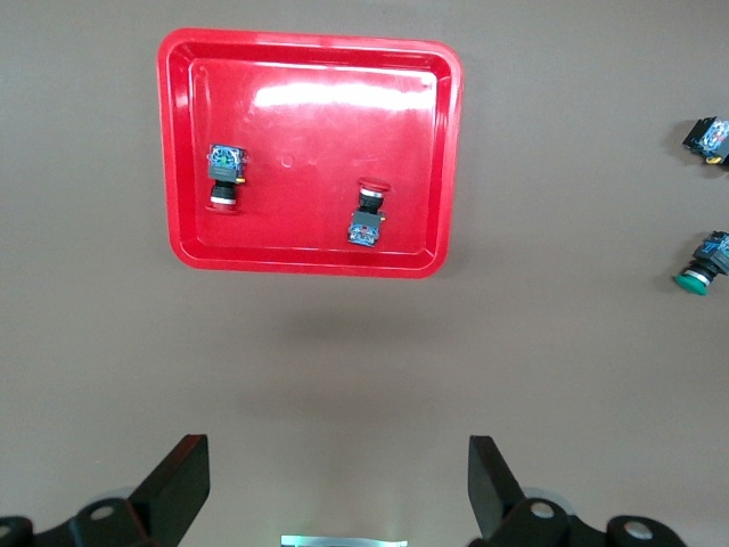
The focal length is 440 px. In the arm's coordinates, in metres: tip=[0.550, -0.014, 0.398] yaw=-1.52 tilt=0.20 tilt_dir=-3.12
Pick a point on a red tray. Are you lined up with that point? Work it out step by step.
Red tray: pixel (309, 114)
Going straight down, the gripper lands at: (360, 239)
Offset right in the picture ~ -0.058 m
Offset up in the picture ~ 0.143 m
Picture right, in the arm's axes = (cos(yaw), sin(yaw)) = (cos(-1.52), sin(-1.52)) = (0.051, -0.999)
Picture up, in the arm's axes = (-sin(yaw), cos(yaw)) = (0.999, 0.051)
Move = offset right * picture right + offset up * picture up = -0.058 * (0.051, -0.999) + 0.143 * (0.999, 0.051) = (0.140, 0.065) m
Goal = tip + move = (0.550, -0.014) + (0.140, 0.065) = (0.690, 0.051) m
Distance to move = sqrt(0.140**2 + 0.065**2) = 0.154 m
Lined up (within 0.02 m)? 0.154 >= 0.02, so no
